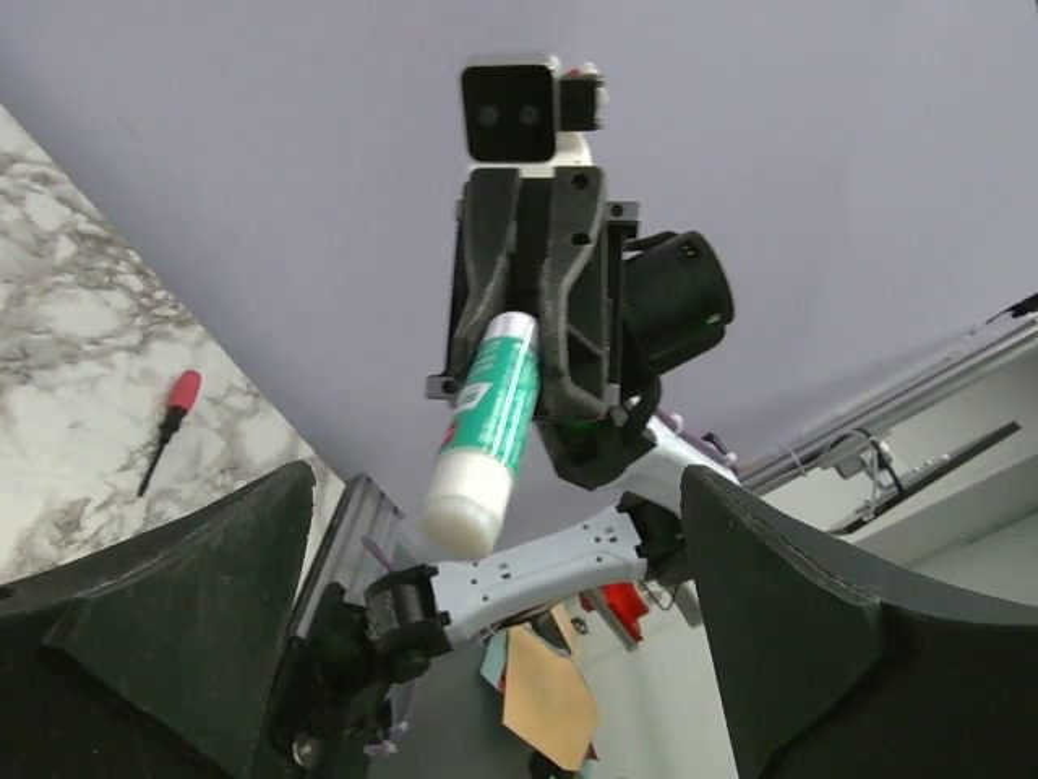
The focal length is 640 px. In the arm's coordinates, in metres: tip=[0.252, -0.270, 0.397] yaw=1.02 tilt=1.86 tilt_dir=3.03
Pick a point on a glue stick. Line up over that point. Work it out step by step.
Glue stick: at (484, 442)
Going straight down, the gripper lands at: (495, 477)
Gap right in the picture ≈ -0.010 m
Gap up in the picture ≈ -0.004 m
Picture right, in the arm's axes = (cos(yaw), sin(yaw)) = (cos(1.02), sin(1.02)) = (0.523, 0.852)
Picture up, in the arm's axes = (-sin(yaw), cos(yaw)) = (-0.852, 0.523)
Move = gap right × picture right + gap up × picture up = -0.010 × (0.523, 0.852) + (-0.004) × (-0.852, 0.523) = (-0.002, -0.011) m
Goal = tip + move = (0.252, -0.270) + (-0.002, -0.011) = (0.250, -0.281) m
Length of the move = √((-0.002)² + (-0.011)²) = 0.011 m
Lined up already (within 0.02 m)? 0.011 < 0.02, so yes
